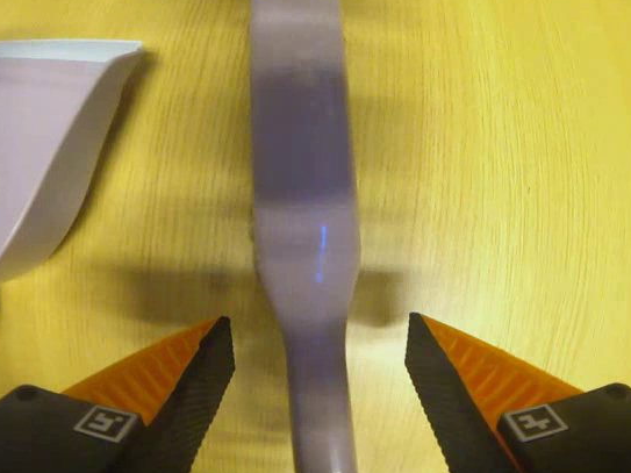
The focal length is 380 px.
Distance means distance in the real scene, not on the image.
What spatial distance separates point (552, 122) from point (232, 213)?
158 millimetres

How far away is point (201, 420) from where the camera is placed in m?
0.105

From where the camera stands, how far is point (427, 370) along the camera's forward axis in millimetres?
120

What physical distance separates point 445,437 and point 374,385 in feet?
0.190

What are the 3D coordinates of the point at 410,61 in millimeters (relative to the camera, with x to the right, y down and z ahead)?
(43, -88, 145)

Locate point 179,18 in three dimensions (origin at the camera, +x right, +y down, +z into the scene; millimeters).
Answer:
(-66, -115, 139)

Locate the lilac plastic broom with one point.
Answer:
(305, 203)

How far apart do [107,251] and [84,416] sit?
0.091 metres

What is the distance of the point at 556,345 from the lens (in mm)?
150

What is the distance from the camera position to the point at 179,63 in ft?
0.458

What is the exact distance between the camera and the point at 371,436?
14.8 centimetres

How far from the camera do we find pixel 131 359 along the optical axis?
106 millimetres

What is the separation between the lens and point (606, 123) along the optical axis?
15.0 centimetres

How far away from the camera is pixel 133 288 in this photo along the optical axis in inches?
5.59

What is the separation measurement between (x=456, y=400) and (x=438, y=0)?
19.6 centimetres
